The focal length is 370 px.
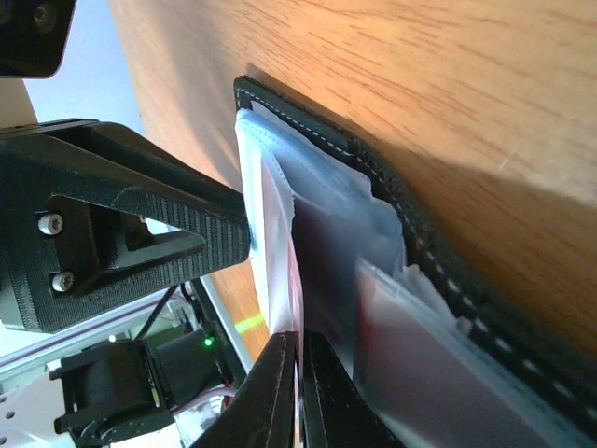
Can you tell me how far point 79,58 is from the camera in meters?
0.435

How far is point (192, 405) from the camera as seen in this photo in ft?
1.169

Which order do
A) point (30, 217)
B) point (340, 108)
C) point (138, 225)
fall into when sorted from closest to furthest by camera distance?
point (340, 108) → point (30, 217) → point (138, 225)

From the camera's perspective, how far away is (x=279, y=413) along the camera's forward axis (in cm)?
6.1

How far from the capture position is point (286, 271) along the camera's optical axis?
104 mm

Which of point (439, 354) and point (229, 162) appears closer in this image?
point (439, 354)

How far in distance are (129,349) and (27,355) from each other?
41.8cm

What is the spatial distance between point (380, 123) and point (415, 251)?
2.4cm

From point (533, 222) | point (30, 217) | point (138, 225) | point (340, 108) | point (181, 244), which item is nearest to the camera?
point (533, 222)

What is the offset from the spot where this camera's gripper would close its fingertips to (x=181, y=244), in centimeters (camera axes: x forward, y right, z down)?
(4.5, -4.4, -2.5)

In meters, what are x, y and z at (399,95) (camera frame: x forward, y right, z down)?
(0.061, 0.017, -0.021)

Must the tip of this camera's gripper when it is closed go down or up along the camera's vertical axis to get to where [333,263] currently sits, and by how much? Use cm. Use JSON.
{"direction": "up", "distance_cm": 2.3}

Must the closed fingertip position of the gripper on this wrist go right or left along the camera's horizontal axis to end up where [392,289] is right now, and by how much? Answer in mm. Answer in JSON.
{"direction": "right", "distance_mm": 18}

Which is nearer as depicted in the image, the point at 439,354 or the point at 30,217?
the point at 439,354

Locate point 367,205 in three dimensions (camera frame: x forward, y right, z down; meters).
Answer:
(0.073, 0.014, -0.003)

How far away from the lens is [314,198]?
3.39 inches

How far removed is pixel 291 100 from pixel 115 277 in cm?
8.8

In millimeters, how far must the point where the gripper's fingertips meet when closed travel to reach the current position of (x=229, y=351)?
293

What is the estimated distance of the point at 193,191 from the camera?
0.146m

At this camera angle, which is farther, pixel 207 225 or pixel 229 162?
pixel 229 162

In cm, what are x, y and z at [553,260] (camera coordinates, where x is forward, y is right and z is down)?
(4.7, 3.3, 0.5)

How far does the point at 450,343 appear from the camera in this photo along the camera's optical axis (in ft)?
0.202

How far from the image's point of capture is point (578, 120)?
0.129 feet

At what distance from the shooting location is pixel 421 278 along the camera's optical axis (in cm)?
6.4

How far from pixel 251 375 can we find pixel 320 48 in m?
0.067

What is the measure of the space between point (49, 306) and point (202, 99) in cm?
10.6

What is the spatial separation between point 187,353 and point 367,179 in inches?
13.63
